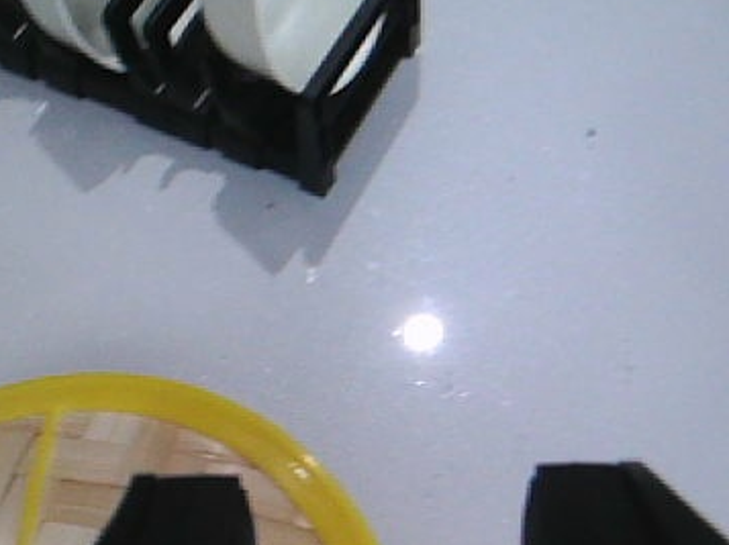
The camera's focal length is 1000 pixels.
From where this photo was taken, how far away is pixel column 603, row 1? A rough figure will do.
Looking through the camera, pixel column 603, row 1 is about 0.59 m away.
distance camera pixel column 190, row 517
A rough figure will do.
From where the picture was taken, pixel column 190, row 517 is about 0.10 m away.
Could you tell me how far apart pixel column 74, row 441 and pixel column 156, row 5 really are? A rough figure will do.
The distance of pixel column 74, row 441 from pixel column 156, row 5 is about 0.29 m.
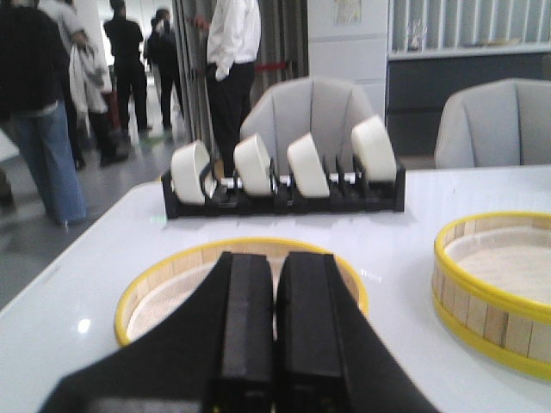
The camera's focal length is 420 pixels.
From where this photo was taken, how far away is pixel column 84, row 394? A rough figure will do.
Looking through the camera, pixel column 84, row 394 is about 0.06 m away.
distance camera pixel column 114, row 305
A rough figure will do.
From where the picture was taken, pixel column 114, row 305 is about 0.50 m away.
Could you tell me how far apart pixel column 314, row 131 and pixel column 474, row 147 really are? A rough figure will do.
The distance of pixel column 314, row 131 from pixel column 474, row 147 is about 0.64 m.
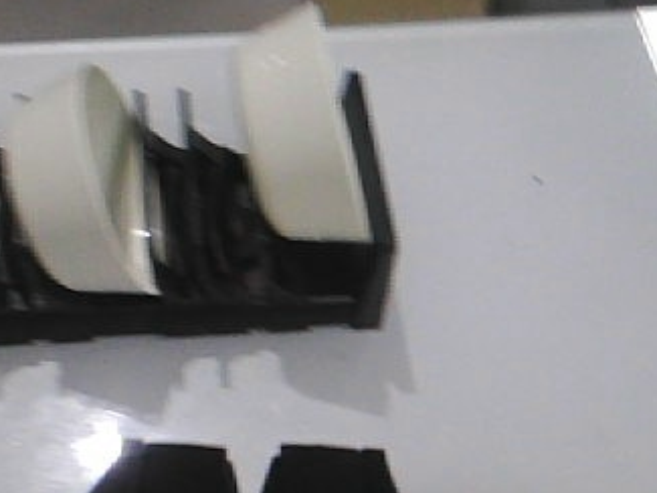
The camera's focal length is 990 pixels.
From where this photo was taken, how far away is pixel column 13, row 322? A rough figure will do.
Looking through the camera, pixel column 13, row 322 is about 0.52 m away.
distance camera pixel column 350, row 110
A rough figure will do.
From where the picture was taken, pixel column 350, row 110 is about 0.54 m away.
Could you tell me how far apart pixel column 447, row 304 and pixel column 350, row 110 really are? A rough figure will do.
The distance of pixel column 447, row 304 from pixel column 350, row 110 is about 0.13 m.
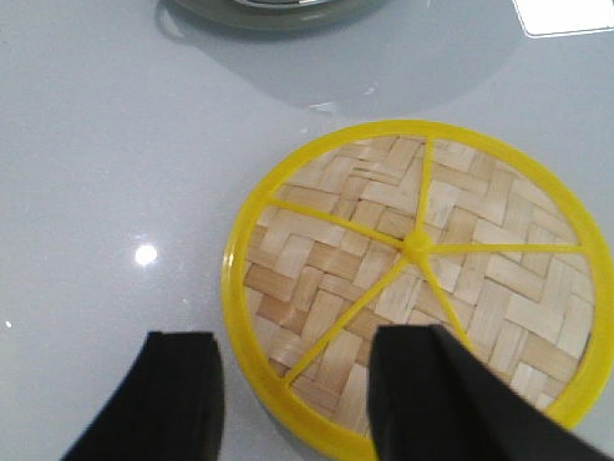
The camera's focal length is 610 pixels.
From where this photo was taken, how far away is pixel column 389, row 460? A rough figure will do.
Looking through the camera, pixel column 389, row 460 is about 0.09 m away.
distance camera pixel column 531, row 126
A rough figure will do.
From where the picture was taken, pixel column 531, row 126 is about 0.43 m away.
Could you tell me how far apart pixel column 389, row 460 and pixel column 531, row 126 really are? A rough figure will do.
The distance of pixel column 389, row 460 from pixel column 531, row 126 is about 0.38 m.
